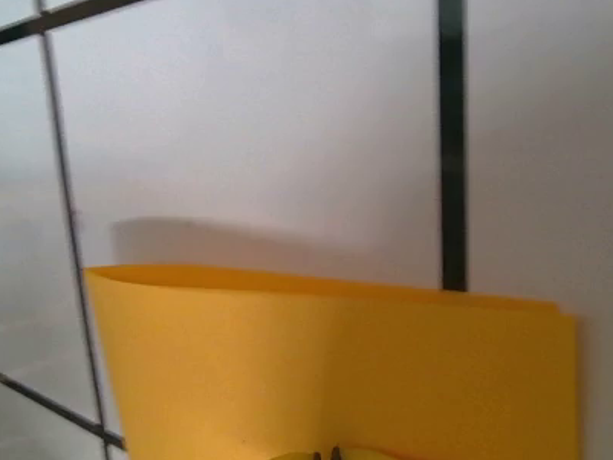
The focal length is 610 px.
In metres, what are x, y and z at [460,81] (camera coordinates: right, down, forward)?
(0.019, -0.018, 0.074)

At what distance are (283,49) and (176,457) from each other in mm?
82

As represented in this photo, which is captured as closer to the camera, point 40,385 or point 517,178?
point 517,178

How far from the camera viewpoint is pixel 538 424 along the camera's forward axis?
0.072 m

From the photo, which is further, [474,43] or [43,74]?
[43,74]

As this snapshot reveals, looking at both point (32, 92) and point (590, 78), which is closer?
point (590, 78)

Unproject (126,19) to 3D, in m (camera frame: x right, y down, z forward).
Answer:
(-0.034, -0.040, 0.116)

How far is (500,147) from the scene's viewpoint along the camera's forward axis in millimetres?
72

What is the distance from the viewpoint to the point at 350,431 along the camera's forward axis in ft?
0.292

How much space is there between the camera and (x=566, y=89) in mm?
66

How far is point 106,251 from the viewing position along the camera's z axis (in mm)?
136

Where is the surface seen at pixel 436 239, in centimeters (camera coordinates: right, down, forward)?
(1.7, 0.1, 8.0)

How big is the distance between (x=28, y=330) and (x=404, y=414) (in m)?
0.130

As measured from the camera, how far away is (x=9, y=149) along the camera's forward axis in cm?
15.9

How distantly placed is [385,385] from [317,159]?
0.113 ft

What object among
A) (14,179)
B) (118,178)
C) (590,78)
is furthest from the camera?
(14,179)

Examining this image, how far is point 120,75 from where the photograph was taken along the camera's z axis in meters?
0.120

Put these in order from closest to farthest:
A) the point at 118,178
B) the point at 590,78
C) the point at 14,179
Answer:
the point at 590,78
the point at 118,178
the point at 14,179

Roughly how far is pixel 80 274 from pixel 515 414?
0.109 m

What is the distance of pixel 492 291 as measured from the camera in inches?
2.97

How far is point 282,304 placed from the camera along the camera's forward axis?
9.2 centimetres

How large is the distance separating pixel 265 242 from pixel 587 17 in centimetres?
5.8

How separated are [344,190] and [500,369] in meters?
0.033
